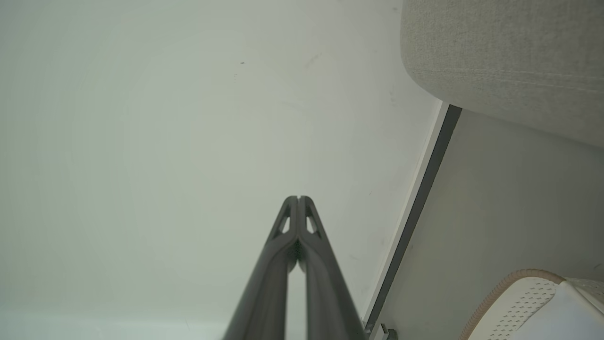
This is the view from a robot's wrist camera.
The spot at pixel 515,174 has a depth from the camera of 482 millimetres.
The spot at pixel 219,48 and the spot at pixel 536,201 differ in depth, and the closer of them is the spot at pixel 536,201.
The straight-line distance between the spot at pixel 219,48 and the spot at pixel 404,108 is 494 millimetres.
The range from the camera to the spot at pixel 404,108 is 629 millimetres.
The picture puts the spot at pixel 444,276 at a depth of 676 millimetres.
